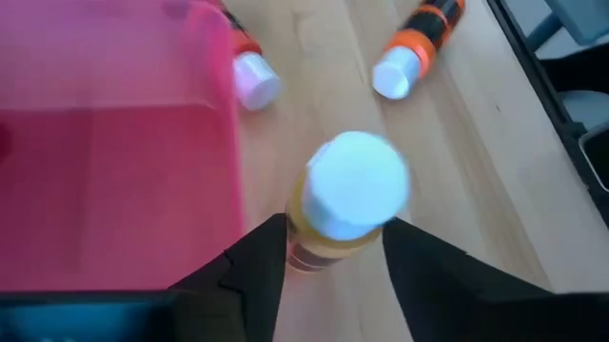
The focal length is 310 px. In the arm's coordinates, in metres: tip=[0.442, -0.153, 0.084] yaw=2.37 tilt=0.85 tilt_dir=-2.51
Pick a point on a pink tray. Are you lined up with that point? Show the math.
Pink tray: pixel (121, 213)
Spot straight below the gripper: (335, 227)
Error right in the picture ≈ -0.097 m
Error up in the picture ≈ 0.023 m
Picture right, in the arm's axes = (cos(yaw), sin(yaw)) = (cos(2.37), sin(2.37)) = (-0.717, 0.697)
Picture up, in the arm's axes = (-sin(yaw), cos(yaw)) = (-0.697, -0.717)
Move = error right × picture right + error up × picture up = -0.097 × (-0.717, 0.697) + 0.023 × (-0.697, -0.717) = (0.054, -0.084) m
New position = tip + move = (0.442, -0.153) + (0.054, -0.084) = (0.496, -0.237) m
Distance to move = √(0.054² + (-0.084)²) = 0.100 m
Lined up (within 0.02 m)? 0.100 ≥ 0.02, so no
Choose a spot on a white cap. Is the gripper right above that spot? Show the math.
White cap: pixel (396, 70)
Spot straight below the gripper: (335, 227)
Error right in the picture ≈ 0.053 m
Error up in the picture ≈ 0.115 m
Picture right, in the arm's axes = (cos(yaw), sin(yaw)) = (cos(2.37), sin(2.37)) = (-0.717, 0.697)
Picture up, in the arm's axes = (-sin(yaw), cos(yaw)) = (-0.697, -0.717)
Move = error right × picture right + error up × picture up = 0.053 × (-0.717, 0.697) + 0.115 × (-0.697, -0.717) = (-0.118, -0.046) m
New position = tip + move = (0.442, -0.153) + (-0.118, -0.046) = (0.324, -0.199) m
Distance to move = √((-0.118)² + (-0.046)²) = 0.127 m
Lined up (within 0.02 m)? 0.127 ≥ 0.02, so no
